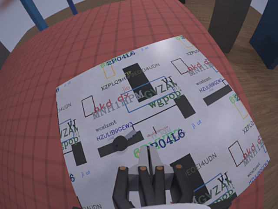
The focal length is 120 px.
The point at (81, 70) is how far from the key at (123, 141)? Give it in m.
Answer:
0.204 m
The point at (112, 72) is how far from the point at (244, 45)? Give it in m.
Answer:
1.971 m
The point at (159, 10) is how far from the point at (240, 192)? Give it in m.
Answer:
0.577 m
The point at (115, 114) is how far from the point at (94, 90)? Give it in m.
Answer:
0.073 m
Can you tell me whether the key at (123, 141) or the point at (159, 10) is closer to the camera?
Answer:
The key at (123, 141)
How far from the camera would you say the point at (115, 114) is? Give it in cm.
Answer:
21.4 cm
